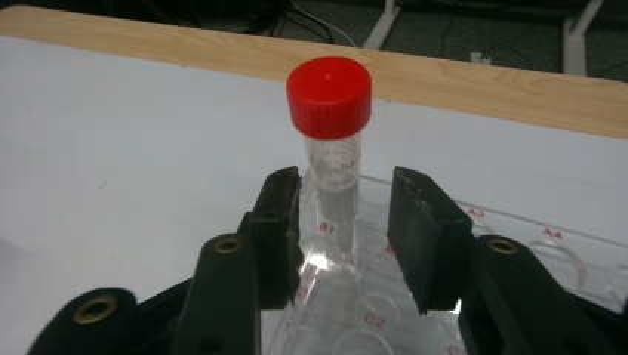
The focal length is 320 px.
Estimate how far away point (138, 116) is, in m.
0.274
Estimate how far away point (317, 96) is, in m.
0.073
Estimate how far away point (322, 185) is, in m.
0.094
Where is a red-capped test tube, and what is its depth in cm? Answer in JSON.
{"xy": [328, 88], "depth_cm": 7.4}
